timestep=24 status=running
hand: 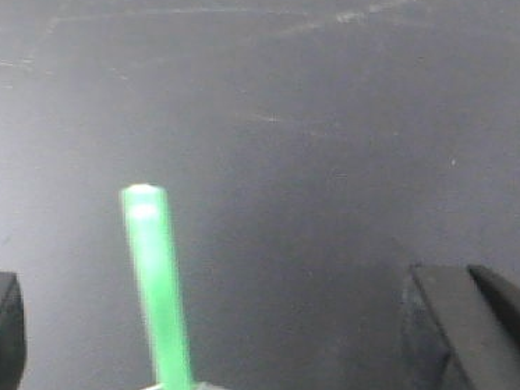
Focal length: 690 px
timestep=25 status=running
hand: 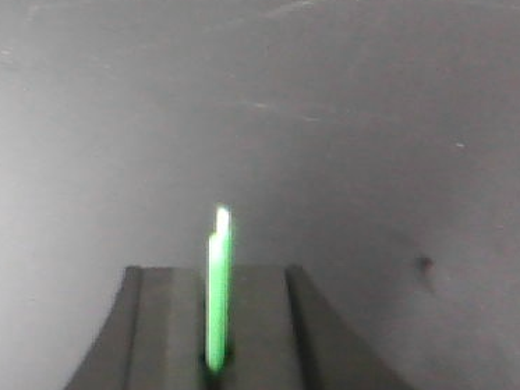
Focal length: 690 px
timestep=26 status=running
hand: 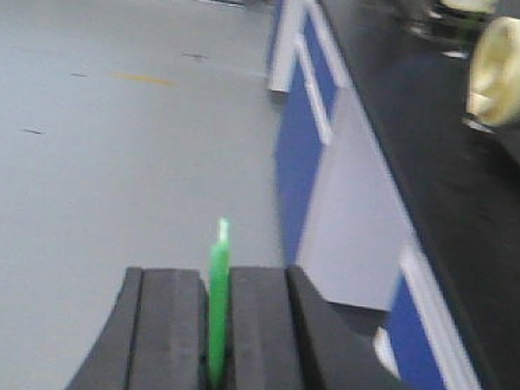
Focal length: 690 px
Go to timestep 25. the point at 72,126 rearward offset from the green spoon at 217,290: 10.5 centimeters.
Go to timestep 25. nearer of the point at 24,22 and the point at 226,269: The point at 226,269.
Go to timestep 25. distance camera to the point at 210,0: 21.1 centimeters.
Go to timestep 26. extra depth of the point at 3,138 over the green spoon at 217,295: 217.6 centimeters.
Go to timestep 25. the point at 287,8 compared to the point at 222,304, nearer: The point at 222,304.
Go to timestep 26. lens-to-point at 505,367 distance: 63.5 centimeters.
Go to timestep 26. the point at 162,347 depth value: 9.6 centimeters.
